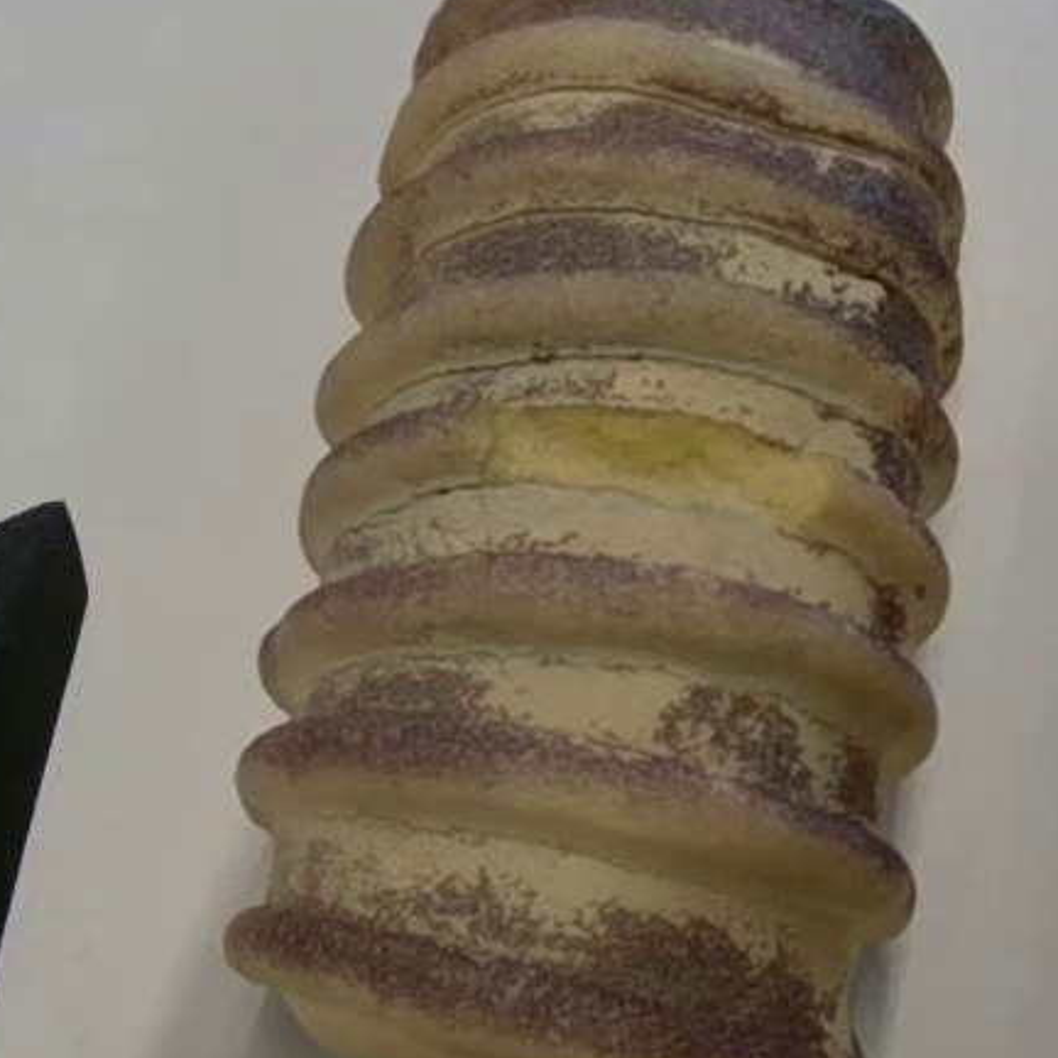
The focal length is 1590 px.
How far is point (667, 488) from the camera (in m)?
0.15
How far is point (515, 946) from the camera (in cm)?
13.5
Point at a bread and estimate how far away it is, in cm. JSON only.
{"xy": [615, 547], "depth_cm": 14.6}
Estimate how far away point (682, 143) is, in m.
0.17
